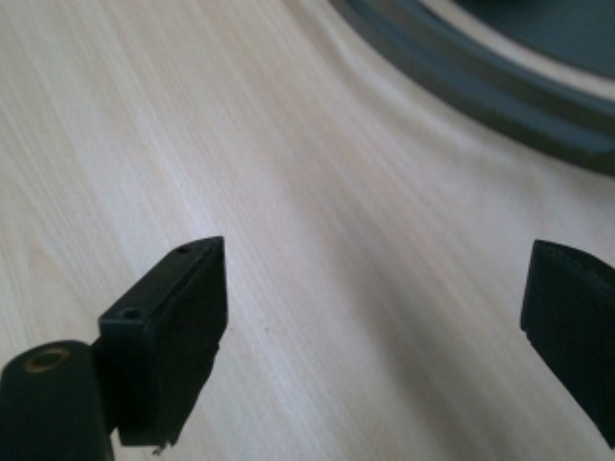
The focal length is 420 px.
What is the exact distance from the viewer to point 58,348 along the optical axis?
68mm

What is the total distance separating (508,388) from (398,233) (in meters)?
0.066

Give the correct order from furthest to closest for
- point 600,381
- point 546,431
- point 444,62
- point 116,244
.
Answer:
point 116,244 → point 444,62 → point 546,431 → point 600,381

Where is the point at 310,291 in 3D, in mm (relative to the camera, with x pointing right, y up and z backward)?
(1, -23, -159)

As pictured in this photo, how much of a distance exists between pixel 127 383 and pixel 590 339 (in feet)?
0.263

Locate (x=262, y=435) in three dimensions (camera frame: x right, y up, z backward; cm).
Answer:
(-1.7, -7.6, -15.6)

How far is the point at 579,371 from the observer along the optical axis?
75 millimetres

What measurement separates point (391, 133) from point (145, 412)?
0.127 meters

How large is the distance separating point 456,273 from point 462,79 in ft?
0.243

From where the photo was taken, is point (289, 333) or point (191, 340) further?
point (289, 333)

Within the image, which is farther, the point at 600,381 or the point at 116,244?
the point at 116,244

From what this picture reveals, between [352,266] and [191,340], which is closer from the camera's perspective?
[191,340]

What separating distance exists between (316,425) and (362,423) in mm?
17

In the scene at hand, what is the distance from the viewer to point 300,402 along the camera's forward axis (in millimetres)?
154

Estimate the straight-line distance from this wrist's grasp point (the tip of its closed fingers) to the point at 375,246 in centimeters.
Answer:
4.5

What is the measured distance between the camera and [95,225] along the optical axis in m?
0.183

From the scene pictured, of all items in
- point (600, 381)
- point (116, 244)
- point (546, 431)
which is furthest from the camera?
point (116, 244)

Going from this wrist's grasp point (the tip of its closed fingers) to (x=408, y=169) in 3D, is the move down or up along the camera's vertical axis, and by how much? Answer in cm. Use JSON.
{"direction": "up", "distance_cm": 2.9}

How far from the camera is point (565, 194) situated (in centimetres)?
14.2

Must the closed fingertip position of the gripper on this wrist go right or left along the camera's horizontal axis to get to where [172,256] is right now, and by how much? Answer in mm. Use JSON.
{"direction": "left", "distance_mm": 44}

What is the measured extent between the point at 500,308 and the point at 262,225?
0.094 metres

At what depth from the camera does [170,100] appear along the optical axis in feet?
0.603

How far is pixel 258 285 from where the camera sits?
164mm

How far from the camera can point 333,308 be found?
0.156 metres

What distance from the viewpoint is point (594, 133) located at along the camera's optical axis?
14.0cm

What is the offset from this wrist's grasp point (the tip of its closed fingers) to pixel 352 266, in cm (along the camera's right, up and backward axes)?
(0.1, -0.7, -4.5)

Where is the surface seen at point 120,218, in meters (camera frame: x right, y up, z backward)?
(-0.079, 0.005, -0.181)
